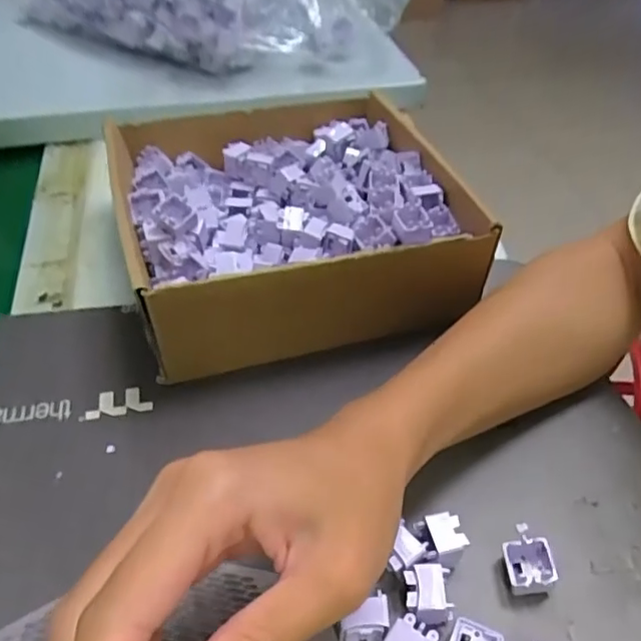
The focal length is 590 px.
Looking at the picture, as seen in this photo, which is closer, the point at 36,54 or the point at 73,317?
the point at 73,317

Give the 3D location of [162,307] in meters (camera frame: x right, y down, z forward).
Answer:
(-0.077, -0.006, 0.297)

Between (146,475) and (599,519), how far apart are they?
225 mm

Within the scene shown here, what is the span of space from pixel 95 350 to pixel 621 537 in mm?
305

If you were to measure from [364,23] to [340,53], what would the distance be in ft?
0.141

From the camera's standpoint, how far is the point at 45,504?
0.914 feet

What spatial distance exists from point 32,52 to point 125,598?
0.621 metres

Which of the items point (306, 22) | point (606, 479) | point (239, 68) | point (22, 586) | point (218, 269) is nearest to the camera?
point (22, 586)

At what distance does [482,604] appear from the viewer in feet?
0.820

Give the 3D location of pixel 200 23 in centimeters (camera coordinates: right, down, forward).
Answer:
(-10.9, -27.3, 57.5)

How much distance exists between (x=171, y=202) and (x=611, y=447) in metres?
0.298

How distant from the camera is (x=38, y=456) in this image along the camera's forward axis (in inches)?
11.86

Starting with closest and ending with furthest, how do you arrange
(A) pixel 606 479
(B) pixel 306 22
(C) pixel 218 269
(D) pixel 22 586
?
(D) pixel 22 586 < (A) pixel 606 479 < (C) pixel 218 269 < (B) pixel 306 22

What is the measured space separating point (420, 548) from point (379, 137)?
0.302m

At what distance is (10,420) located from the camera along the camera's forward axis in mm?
320

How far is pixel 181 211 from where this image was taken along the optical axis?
385mm

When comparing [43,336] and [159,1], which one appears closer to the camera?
[43,336]

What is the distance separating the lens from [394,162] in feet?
1.322

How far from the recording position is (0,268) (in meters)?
0.468

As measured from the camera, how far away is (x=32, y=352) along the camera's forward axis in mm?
356

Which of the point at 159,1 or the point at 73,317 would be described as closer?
the point at 73,317

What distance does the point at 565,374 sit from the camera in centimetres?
31.5

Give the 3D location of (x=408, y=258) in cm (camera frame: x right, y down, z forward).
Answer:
(4.9, -3.4, 33.2)
